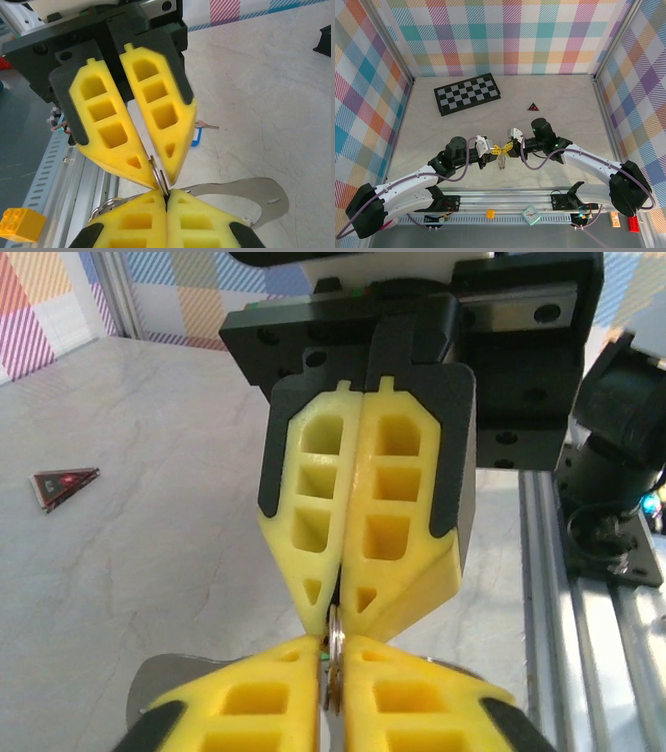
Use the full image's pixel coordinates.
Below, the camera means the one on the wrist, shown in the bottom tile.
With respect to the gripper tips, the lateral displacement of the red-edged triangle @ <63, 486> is 26.5 centimetres left.
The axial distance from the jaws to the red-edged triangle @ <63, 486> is 30.5 centimetres.
